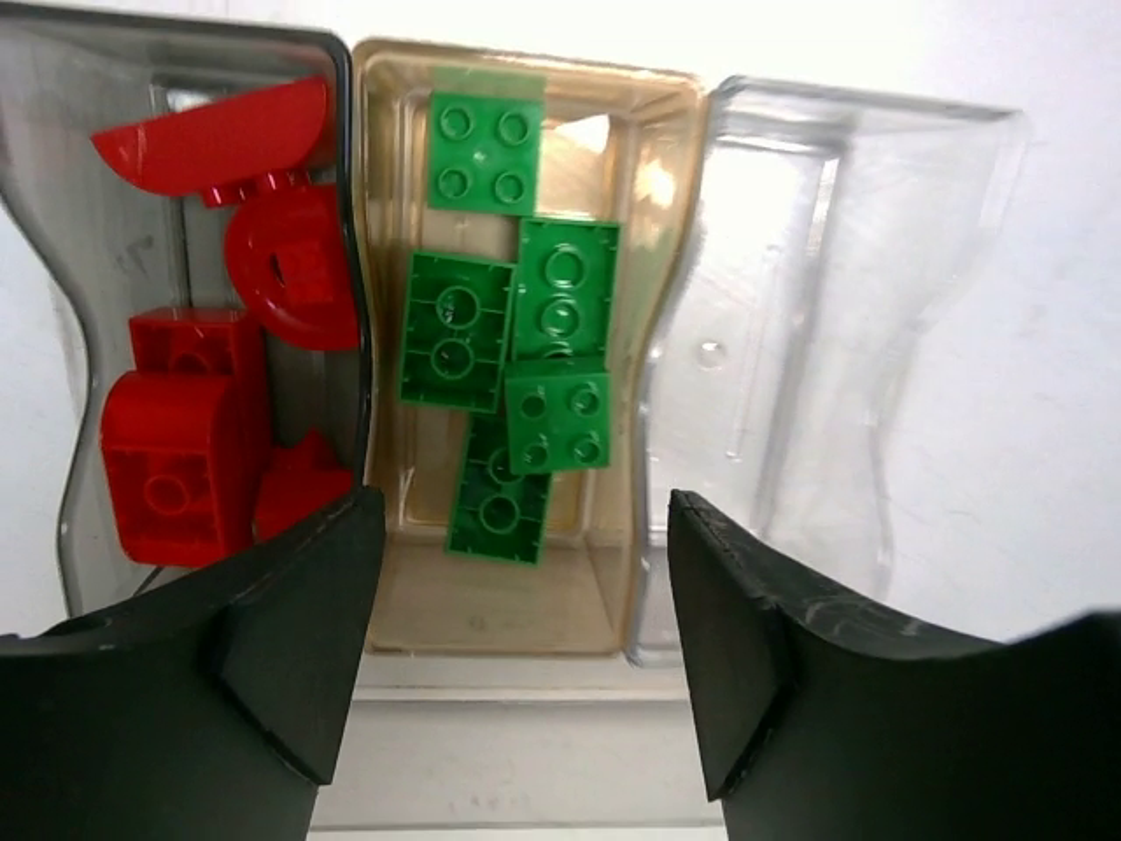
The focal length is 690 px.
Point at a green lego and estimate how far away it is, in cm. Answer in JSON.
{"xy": [484, 139], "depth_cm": 19.2}
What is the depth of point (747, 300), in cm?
23.9
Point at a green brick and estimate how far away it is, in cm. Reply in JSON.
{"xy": [557, 398], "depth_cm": 20.7}
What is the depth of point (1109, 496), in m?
0.281
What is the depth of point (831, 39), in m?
0.211
